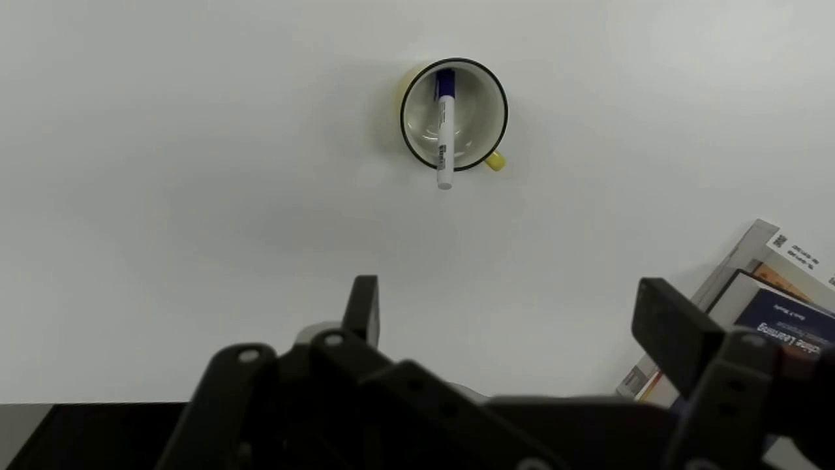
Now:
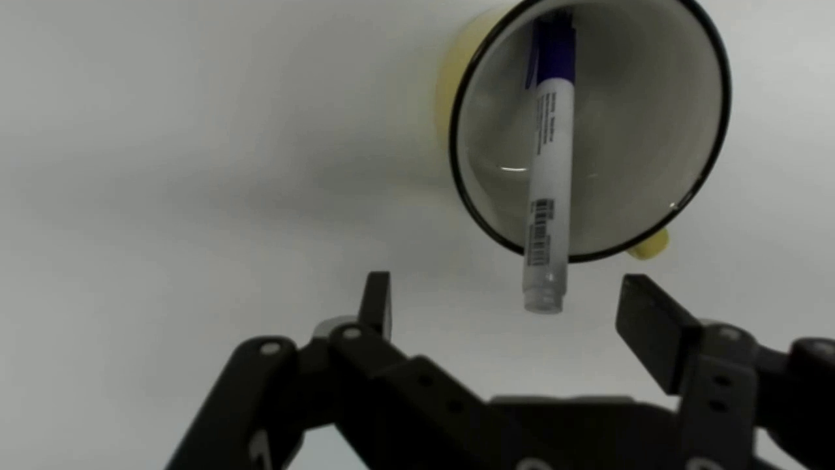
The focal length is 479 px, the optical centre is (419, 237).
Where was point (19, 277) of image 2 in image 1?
[198, 223]
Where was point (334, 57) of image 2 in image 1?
[346, 96]
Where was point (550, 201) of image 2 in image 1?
[445, 145]
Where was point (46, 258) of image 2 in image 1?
[212, 211]
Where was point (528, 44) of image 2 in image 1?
[434, 81]
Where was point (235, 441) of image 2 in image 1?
on the gripper
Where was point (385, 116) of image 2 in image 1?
[372, 121]
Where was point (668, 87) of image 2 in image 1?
[489, 94]
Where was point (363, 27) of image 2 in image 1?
[358, 80]
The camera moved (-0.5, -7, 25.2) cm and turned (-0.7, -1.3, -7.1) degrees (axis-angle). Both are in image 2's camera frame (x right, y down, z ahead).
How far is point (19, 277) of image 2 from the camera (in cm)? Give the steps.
In image 1: (198, 223)
Lens distortion: small
Without the rotation = (198, 223) rotated by (0.7, 1.3, 7.1) degrees = (215, 191)
Shift in x = 215 − 19 = 196 px
Pixels from centre = 215 − 419 = -204 px
Depth = (focal length × move right − pixels from centre × move ahead) / shift = (479 × (-0.5) − (-204) × 25.2) / 196 = (-239.5 − (-5140.8)) / 196 = 4901.3 / 196 = 25.0 cm
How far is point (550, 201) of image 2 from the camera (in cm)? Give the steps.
In image 1: (445, 145)
Lens distortion: small
Without the rotation = (445, 145) rotated by (0.7, 1.3, 7.1) degrees = (468, 143)
Shift in x = 468 − 550 = -82 px
Pixels from centre = 468 − 419 = 49 px
Depth = (focal length × move right − pixels from centre × move ahead) / shift = (479 × (-0.5) − 49 × 25.2) / (-82) = (-239.5 − 1234.8) / (-82) = -1474.3 / (-82) = 18.0 cm
